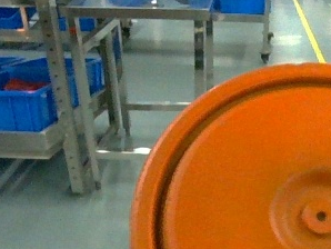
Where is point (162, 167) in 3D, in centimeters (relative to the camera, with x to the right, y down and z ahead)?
(0.0, 0.6, 6.7)

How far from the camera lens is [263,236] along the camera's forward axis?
0.064 metres

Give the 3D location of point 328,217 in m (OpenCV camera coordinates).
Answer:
(0.024, 0.013, 0.062)

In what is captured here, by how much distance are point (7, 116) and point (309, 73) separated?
5.698 feet

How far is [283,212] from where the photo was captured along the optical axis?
0.064 m

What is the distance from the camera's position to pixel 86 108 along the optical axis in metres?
1.825

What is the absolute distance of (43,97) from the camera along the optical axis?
1.711 meters

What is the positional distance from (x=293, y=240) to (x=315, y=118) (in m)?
0.018

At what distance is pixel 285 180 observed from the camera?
6.4 cm

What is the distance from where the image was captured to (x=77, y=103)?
190.7 cm

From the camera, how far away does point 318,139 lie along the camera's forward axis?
0.064 metres

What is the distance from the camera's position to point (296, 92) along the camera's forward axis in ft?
0.215

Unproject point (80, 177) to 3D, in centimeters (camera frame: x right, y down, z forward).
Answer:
(-34.2, 22.0, 186.6)

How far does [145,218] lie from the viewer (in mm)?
66
